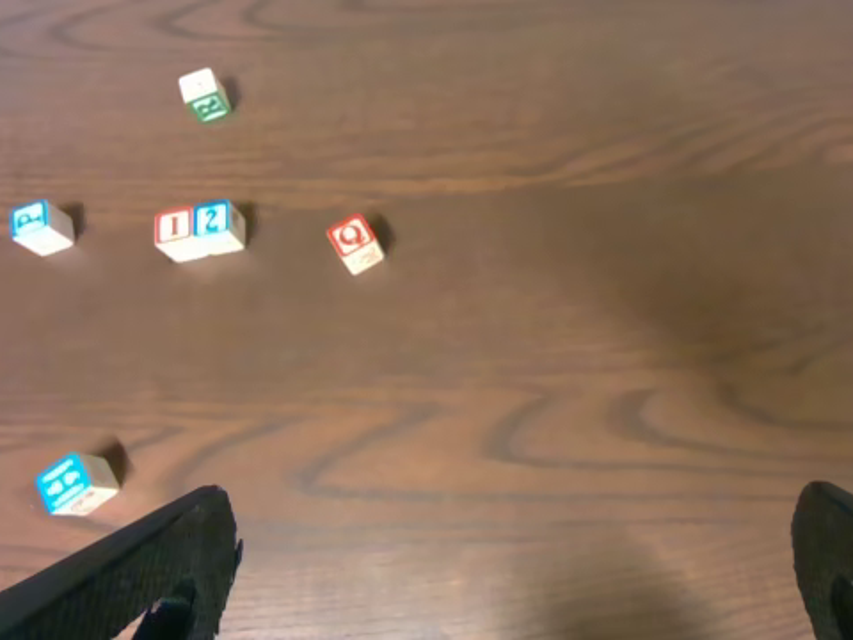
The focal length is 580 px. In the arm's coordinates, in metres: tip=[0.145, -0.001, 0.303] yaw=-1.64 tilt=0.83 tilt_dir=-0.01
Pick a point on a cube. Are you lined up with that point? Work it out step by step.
Cube: pixel (77, 486)
Where the gripper would land if lowered vertically: (535, 553)
Offset right in the picture ≈ -0.309 m
Offset up in the picture ≈ 0.037 m
Picture right, in the arm's axes = (cos(yaw), sin(yaw)) = (cos(-1.64), sin(-1.64)) = (-0.069, -0.998)
Picture up, in the arm's axes = (-sin(yaw), cos(yaw)) = (0.998, -0.069)
Move = offset right × picture right + offset up × picture up = -0.309 × (-0.069, -0.998) + 0.037 × (0.998, -0.069) = (0.058, 0.306) m
Goal = tip + move = (0.145, -0.001) + (0.058, 0.306) = (0.203, 0.305) m
Length of the move = √(0.058² + 0.306²) = 0.311 m
Lined up (within 0.02 m)? 0.311 ≥ 0.02, so no
